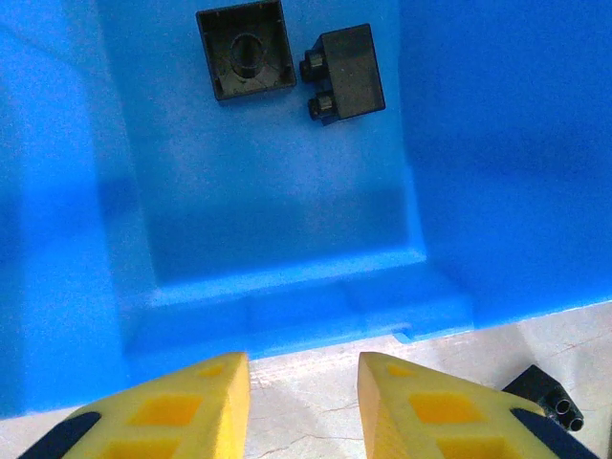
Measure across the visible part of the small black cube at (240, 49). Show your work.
Actual size ≈ 3.2 cm
Edges: (206, 56), (287, 40)
Apparent size = √((287 − 206)² + (56 − 40)²) = 83 px
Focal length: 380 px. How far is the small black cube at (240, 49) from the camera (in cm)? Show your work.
Depth = focal length × actual size ÷ apparent size = 380 × 3.2 ÷ 83 = 14.7 cm
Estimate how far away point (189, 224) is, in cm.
17.0
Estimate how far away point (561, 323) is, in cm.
22.0
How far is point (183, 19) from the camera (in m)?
0.156
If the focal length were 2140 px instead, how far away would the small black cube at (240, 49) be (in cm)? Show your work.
Depth = focal length × actual size ÷ apparent size = 2140 × 3.2 ÷ 83 = 82.5 cm
